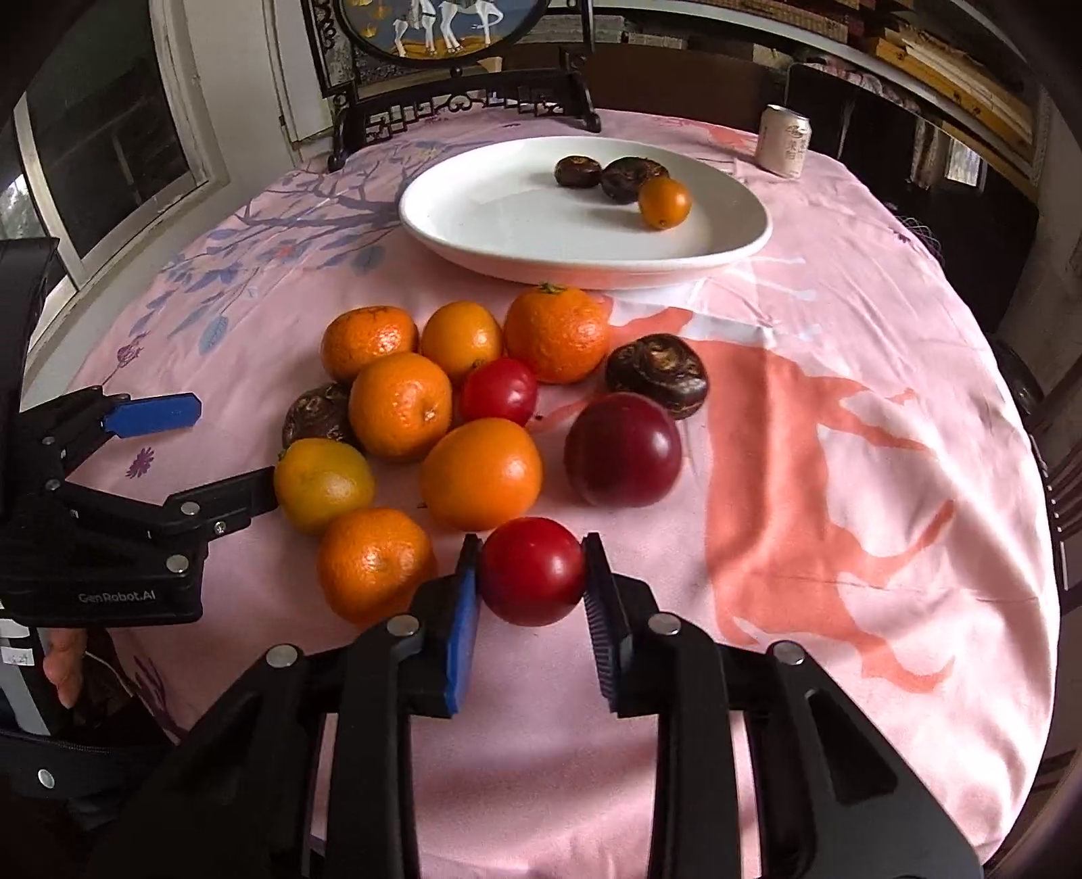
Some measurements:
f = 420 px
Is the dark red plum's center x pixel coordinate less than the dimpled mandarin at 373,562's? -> no
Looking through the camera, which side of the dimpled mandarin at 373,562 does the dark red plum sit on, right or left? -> right
